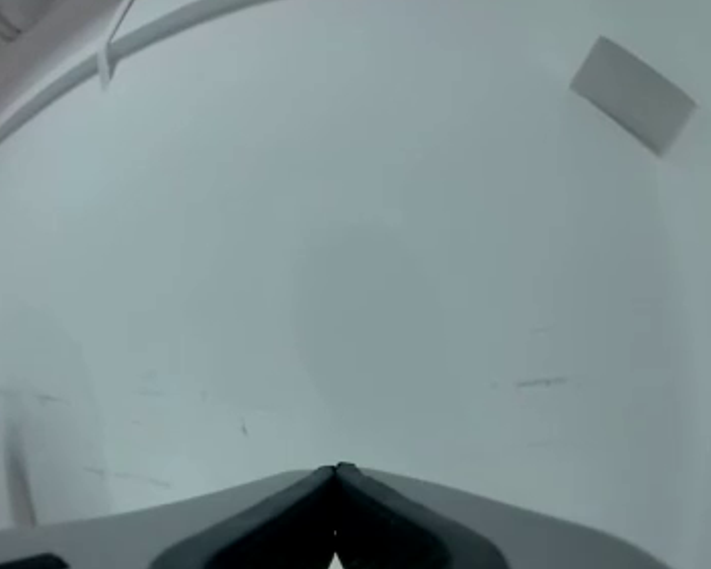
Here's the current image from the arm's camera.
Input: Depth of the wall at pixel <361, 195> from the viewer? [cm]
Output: 50.1
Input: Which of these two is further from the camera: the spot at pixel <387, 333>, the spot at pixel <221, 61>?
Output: spot at pixel <221, 61>
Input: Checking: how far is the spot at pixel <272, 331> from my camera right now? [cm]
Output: 46.8
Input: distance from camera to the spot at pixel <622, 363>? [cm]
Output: 38.6
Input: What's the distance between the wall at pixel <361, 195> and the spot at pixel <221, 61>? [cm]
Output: 52.9
